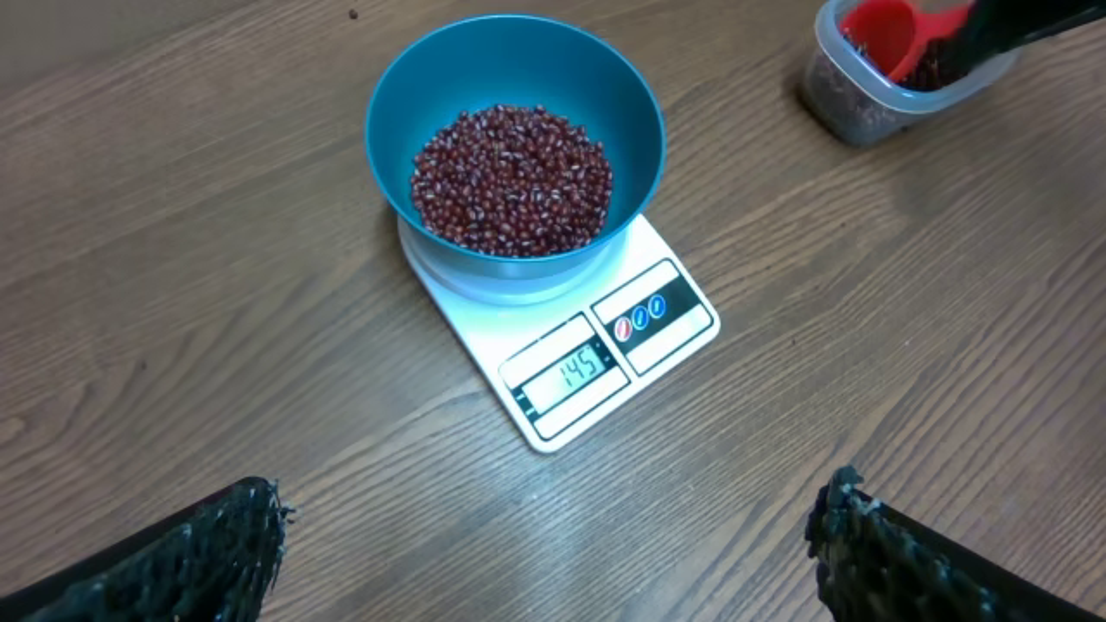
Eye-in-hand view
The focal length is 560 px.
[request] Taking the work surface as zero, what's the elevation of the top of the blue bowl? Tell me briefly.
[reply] It reaches 10.0 cm.
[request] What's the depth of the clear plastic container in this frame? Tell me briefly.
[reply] Somewhere near 41.8 cm.
